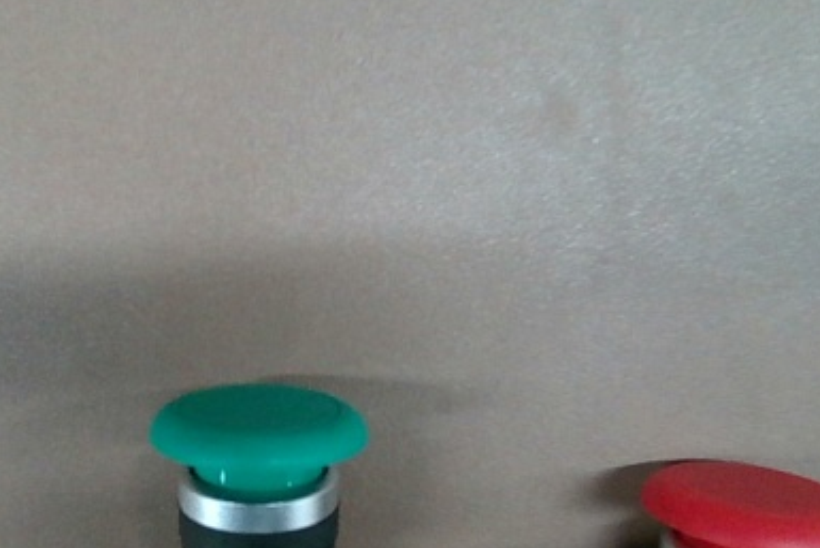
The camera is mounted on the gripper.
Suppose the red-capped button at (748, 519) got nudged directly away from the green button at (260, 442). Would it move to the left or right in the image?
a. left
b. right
b
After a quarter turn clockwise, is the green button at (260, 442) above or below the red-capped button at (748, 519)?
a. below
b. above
b
